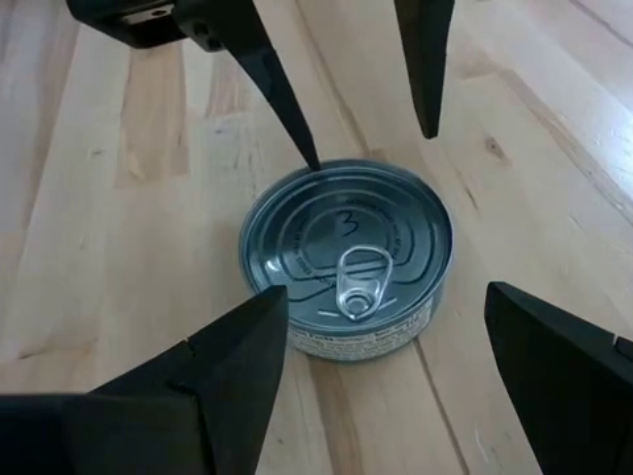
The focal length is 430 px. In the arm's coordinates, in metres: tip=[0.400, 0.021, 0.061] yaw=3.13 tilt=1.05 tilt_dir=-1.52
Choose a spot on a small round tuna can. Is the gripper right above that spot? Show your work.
Small round tuna can: at (347, 235)
Spot straight below the gripper: (404, 402)
Offset right in the picture ≈ -0.019 m
Offset up in the picture ≈ 0.059 m
Picture right, in the arm's axes = (cos(yaw), sin(yaw)) = (cos(3.13), sin(3.13)) = (-1.000, 0.012)
Picture up, in the arm's axes = (-sin(yaw), cos(yaw)) = (-0.012, -1.000)
Move = offset right · picture right + offset up · picture up = -0.019 · (-1.000, 0.012) + 0.059 · (-0.012, -1.000) = (0.018, -0.059) m
Goal = tip + move = (0.400, 0.021) + (0.018, -0.059) = (0.418, -0.038) m
Length of the move = √(0.018² + (-0.059)²) = 0.062 m
Lined up (within 0.02 m)? 0.062 ≥ 0.02, so no
